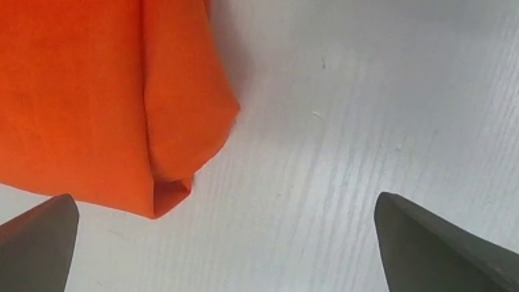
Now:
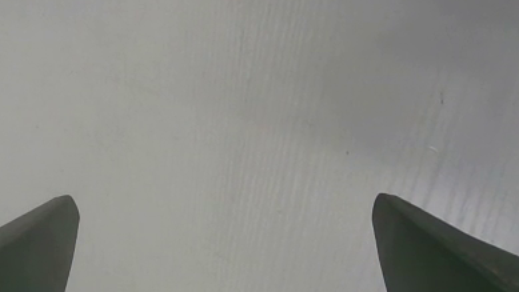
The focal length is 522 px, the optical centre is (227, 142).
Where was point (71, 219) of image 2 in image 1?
on the gripper
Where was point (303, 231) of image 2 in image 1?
[196, 202]
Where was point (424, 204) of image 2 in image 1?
[311, 169]
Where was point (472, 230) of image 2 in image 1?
[357, 192]
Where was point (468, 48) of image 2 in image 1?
[347, 12]
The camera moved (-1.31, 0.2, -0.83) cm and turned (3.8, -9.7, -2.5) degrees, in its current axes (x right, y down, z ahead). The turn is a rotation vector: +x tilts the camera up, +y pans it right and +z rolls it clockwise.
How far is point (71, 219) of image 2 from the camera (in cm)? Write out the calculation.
In image 1: it moves with the camera, so can't triangulate
Depth ≈ 14.8 cm
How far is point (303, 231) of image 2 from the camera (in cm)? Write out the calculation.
In image 1: (196, 202)
Lens distortion: small
With the camera's turn undone = (196, 202) rotated by (-3.8, 9.7, 2.5) degrees = (281, 238)
Shift in x = 281 − 303 = -22 px
Pixels from centre = 281 − 227 = 54 px
Depth = (focal length × move right − pixels from centre × move ahead) ÷ shift = (522 × (-1.31) − 54 × (-0.83)) ÷ (-22) = (-683.82 − (-44.82)) ÷ (-22) = -639 ÷ (-22) = 29.0 cm
